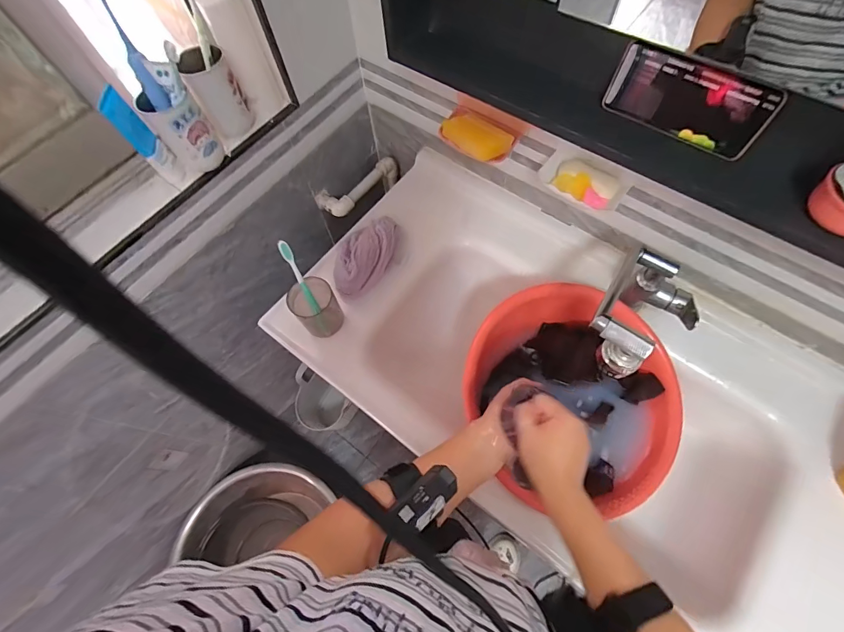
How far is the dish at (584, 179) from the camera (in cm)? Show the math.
Edges: (547, 159), (624, 195)
Actual size across the line of sight ≈ 13.2 cm
Size in pixels = √((624 − 547)² + (195 − 159)²) = 85 px
Focal length ≈ 390 px
Distance = focal length × actual size / size in pixels = 390 × 13.2 / 85 = 60.6 cm
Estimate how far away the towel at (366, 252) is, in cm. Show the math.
Edges: (333, 281), (399, 230)
Actual size across the line of sight ≈ 15.7 cm
Size in pixels = √((399 − 333)² + (281 − 230)²) = 83 px
Distance = focal length × actual size / size in pixels = 390 × 15.7 / 83 = 73.8 cm
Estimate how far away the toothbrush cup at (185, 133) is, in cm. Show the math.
Edges: (142, 93), (211, 170)
Actual size across the line of sight ≈ 17.6 cm
Size in pixels = √((211 − 142)² + (170 − 93)²) = 103 px
Distance = focal length × actual size / size in pixels = 390 × 17.6 / 103 = 66.6 cm
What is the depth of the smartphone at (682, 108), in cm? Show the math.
Edges: (617, 66), (765, 128)
Actual size across the line of sight ≈ 18.2 cm
Size in pixels = √((765 − 617)² + (128 − 66)²) = 160 px
Distance = focal length × actual size / size in pixels = 390 × 18.2 / 160 = 44.4 cm
